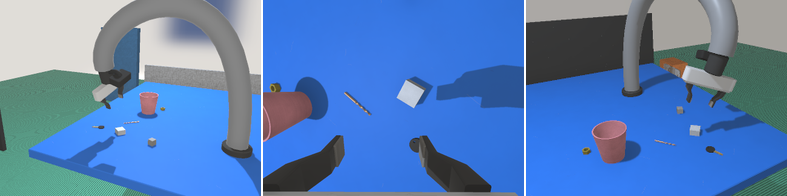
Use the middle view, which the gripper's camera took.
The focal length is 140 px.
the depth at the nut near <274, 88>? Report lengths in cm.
30.8 centimeters
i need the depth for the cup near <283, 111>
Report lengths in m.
0.235 meters
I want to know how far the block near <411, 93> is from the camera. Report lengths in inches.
7.7 inches
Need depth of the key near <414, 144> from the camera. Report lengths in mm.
226 millimeters
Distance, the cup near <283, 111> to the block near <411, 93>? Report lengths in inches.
8.5 inches
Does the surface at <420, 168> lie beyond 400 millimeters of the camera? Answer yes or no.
no
